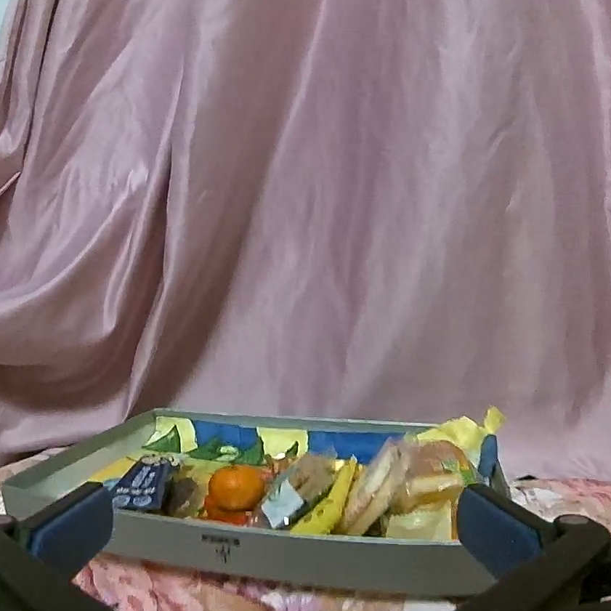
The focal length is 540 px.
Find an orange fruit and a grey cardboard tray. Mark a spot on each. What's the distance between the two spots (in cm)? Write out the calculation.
Orange fruit: pixel (235, 487), depth ~ 34.5 cm
Grey cardboard tray: pixel (377, 566), depth ~ 27.5 cm
Difference across the image ~ 8.7 cm
Depth difference = 34.5 - 27.5 = 7.0 cm
Total distance = sqrt(difference across the image**2 + depth difference**2) = sqrt(8.7**2 + 7.0**2) = 11.2 cm
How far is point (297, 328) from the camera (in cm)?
64.4
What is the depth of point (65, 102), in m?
0.595
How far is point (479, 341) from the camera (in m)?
0.590
